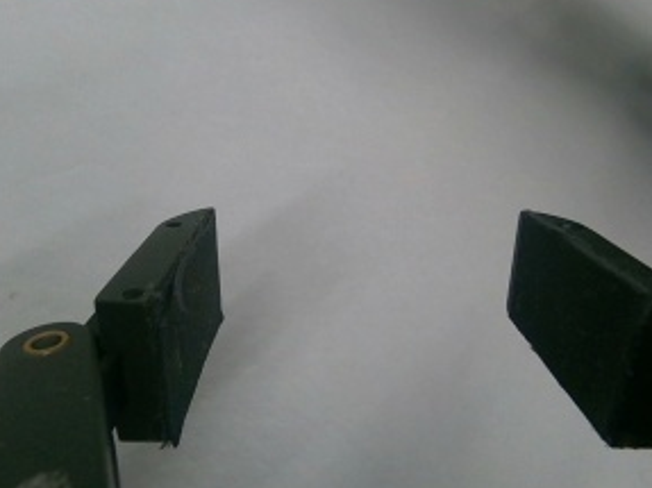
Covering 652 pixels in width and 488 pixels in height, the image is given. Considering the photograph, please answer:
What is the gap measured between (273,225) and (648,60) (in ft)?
0.94

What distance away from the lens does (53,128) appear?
0.465ft

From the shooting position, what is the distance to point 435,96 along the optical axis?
0.21 meters

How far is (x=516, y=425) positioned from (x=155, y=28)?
0.596ft

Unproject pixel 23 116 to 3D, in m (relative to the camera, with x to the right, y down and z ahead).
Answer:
(-0.087, -0.037, 0.140)

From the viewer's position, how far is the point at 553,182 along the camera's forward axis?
220 mm

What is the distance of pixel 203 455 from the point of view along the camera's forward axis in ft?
0.40

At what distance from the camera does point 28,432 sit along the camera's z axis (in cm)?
5.0

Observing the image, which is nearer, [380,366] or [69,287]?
[69,287]

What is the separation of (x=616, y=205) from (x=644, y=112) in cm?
8.5

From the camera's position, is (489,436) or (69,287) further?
(489,436)

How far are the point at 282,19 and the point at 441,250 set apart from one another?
0.11 meters

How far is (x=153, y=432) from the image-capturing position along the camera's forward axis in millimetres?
71

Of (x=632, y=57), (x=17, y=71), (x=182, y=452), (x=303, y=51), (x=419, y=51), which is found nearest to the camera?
(x=182, y=452)

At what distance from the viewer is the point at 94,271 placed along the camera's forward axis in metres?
0.13

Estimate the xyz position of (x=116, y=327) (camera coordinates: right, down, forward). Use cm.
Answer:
(-2.9, 1.2, 6.7)

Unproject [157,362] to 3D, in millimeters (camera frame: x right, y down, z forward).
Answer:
(-23, 16, 68)

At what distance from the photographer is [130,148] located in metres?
0.15

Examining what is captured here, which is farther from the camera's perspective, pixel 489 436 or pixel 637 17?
pixel 637 17

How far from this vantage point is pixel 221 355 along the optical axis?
0.13 meters

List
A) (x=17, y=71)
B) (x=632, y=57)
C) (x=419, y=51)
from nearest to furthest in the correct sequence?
1. (x=17, y=71)
2. (x=419, y=51)
3. (x=632, y=57)

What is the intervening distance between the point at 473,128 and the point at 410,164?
1.76 inches

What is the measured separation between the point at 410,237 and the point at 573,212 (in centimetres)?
8.9
